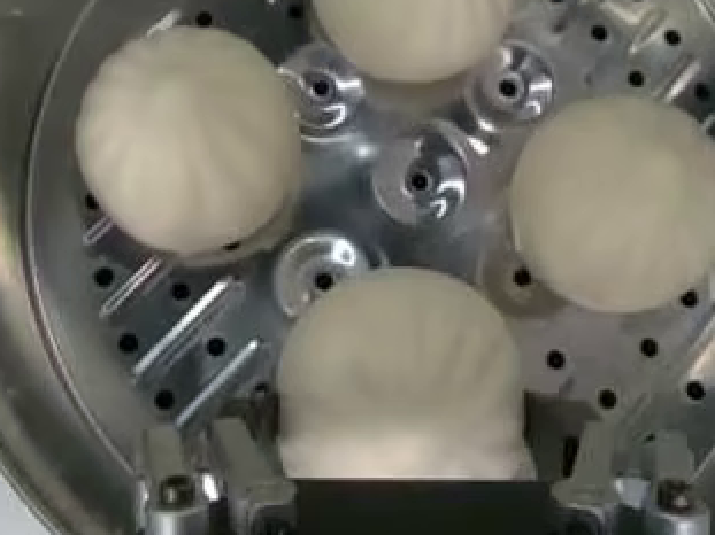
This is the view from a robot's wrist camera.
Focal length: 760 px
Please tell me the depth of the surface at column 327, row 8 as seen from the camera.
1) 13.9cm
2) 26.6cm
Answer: 2) 26.6cm
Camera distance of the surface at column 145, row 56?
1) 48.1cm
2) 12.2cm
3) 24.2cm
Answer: 3) 24.2cm
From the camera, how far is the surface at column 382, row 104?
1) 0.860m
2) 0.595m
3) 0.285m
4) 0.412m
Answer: 3) 0.285m
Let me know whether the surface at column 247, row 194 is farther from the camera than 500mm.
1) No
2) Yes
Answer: 1) No
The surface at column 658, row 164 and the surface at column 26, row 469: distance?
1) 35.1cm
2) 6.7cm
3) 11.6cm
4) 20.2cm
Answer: 4) 20.2cm
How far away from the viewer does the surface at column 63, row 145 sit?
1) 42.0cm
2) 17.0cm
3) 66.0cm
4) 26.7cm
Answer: 4) 26.7cm
